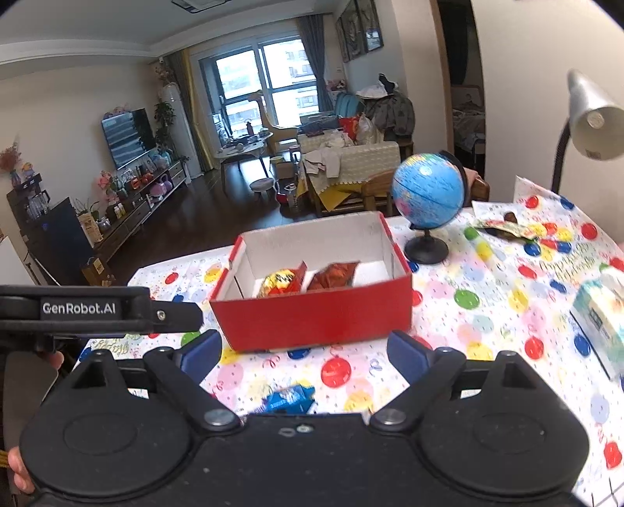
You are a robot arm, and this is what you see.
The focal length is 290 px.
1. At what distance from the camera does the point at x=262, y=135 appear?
3.84m
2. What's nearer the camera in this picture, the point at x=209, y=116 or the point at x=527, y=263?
the point at x=527, y=263
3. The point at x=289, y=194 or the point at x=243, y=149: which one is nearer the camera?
the point at x=289, y=194
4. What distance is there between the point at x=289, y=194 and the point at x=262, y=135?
1.89m
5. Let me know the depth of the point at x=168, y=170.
3.70m
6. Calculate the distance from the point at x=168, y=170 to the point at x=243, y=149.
1.28m
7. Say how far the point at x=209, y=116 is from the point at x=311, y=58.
1.96m
